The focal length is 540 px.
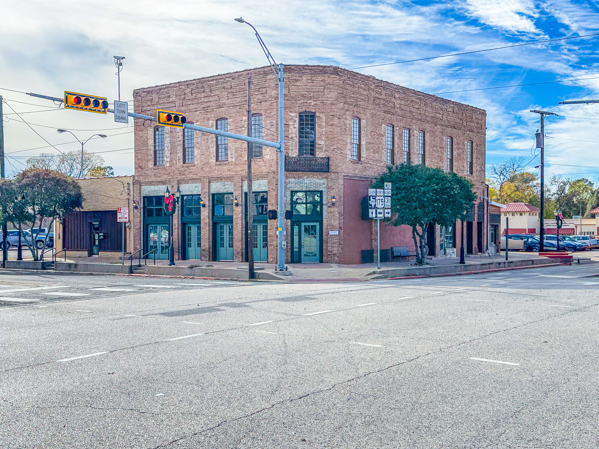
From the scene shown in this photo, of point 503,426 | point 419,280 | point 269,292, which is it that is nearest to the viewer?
point 503,426

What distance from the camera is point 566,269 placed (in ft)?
99.2

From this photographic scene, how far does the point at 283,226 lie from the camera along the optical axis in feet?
78.0

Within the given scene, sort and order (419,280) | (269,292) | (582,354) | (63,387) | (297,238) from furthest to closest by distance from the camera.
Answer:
(297,238)
(419,280)
(269,292)
(582,354)
(63,387)

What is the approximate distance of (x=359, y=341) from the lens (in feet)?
28.7

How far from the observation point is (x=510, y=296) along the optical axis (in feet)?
49.0

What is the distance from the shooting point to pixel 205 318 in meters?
11.2

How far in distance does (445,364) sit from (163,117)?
14.1 m

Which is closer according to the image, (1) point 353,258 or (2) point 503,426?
(2) point 503,426

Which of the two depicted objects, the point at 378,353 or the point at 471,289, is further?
the point at 471,289

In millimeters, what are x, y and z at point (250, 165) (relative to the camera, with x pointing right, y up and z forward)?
(-2232, 2698, 24703)

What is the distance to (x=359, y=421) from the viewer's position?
5.15 m

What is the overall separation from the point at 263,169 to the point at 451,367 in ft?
76.4

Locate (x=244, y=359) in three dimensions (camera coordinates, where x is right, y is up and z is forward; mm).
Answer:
(-769, -1886, 7559)

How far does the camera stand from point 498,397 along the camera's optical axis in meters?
5.85

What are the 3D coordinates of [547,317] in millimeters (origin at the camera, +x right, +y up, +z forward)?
(5074, -1911, 11086)

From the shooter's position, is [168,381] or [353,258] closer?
[168,381]

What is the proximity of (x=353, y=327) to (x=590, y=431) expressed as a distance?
210 inches

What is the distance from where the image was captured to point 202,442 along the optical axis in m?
4.70

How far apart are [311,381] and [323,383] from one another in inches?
6.1

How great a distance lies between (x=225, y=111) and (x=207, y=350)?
24319 mm

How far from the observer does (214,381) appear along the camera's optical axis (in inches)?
254

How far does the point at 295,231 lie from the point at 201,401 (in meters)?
23.5
